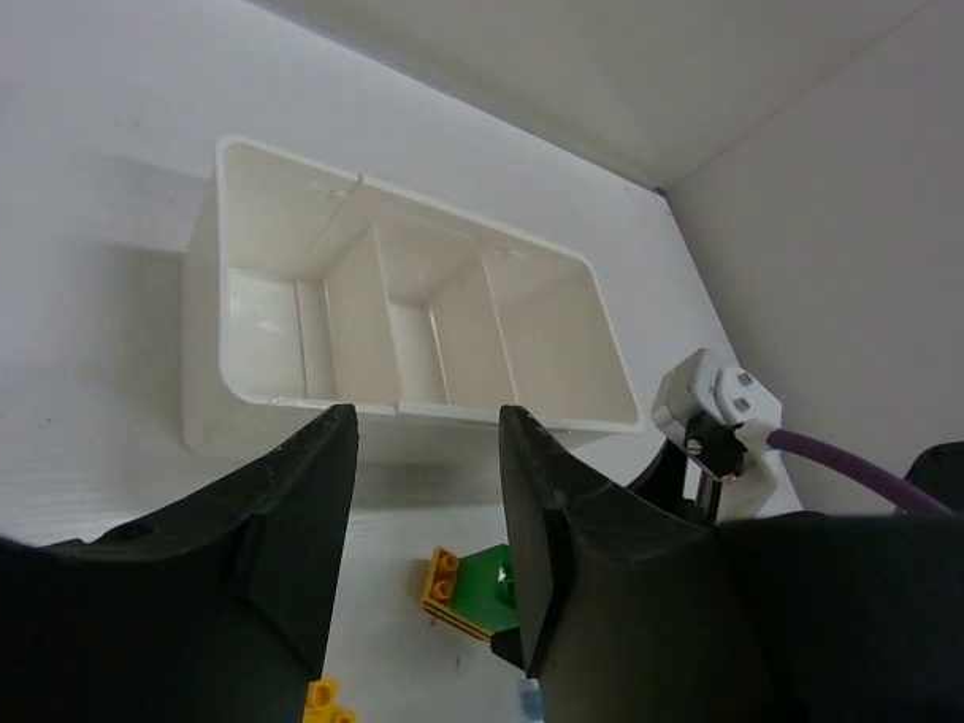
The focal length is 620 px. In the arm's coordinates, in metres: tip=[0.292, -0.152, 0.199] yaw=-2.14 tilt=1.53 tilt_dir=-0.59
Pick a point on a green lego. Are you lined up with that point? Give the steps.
Green lego: pixel (482, 589)
Going straight down, the gripper lands at: (184, 597)
Offset right in the image ~ 0.137 m
Offset up in the image ~ 0.018 m
Image right, in the arm's axes = (cos(yaw), sin(yaw)) = (cos(-2.14), sin(-2.14)) = (-0.539, -0.842)
Image up, in the arm's axes = (-sin(yaw), cos(yaw)) = (0.842, -0.539)
Move = offset right * image right + offset up * image up = 0.137 * (-0.539, -0.842) + 0.018 * (0.842, -0.539) = (-0.059, -0.125) m
New position = tip + move = (0.292, -0.152) + (-0.059, -0.125) = (0.233, -0.277) m
Distance to move = sqrt((-0.059)**2 + (-0.125)**2) = 0.138 m
Lined up (within 0.02 m)? 0.138 >= 0.02, so no
